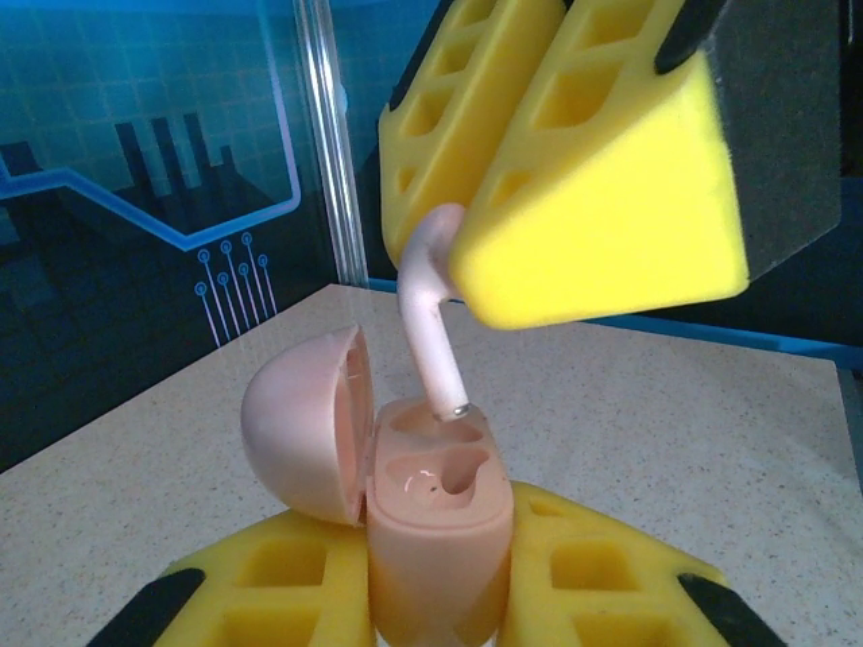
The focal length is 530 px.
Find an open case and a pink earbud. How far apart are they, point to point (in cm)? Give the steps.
Open case: at (438, 541), depth ≈ 6.2 cm
Pink earbud: at (429, 325), depth ≈ 7.5 cm
Gap across the image ≈ 2.5 cm
Depth gap = 7.5 − 6.2 = 1.3 cm
Straight-line distance = √(gap across the image² + depth gap²) = √(2.5² + 1.3²) = 2.8 cm
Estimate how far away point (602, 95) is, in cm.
6.9
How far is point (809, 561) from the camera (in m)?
0.350
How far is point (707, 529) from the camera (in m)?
0.382
